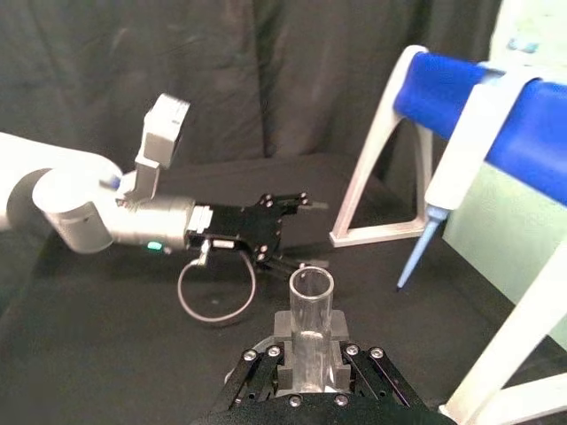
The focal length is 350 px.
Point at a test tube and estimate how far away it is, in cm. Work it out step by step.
Pixel: (312, 283)
Endpoints: (291, 329), (330, 329)
Apparent size = 330 − 291 = 39 px
Physical size ≈ 1.5 cm
Depth = focal length × physical size ÷ apparent size = 350 × 1.5 ÷ 39 = 13.5 cm
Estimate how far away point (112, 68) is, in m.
0.65
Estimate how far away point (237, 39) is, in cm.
66.9
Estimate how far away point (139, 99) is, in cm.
69.2
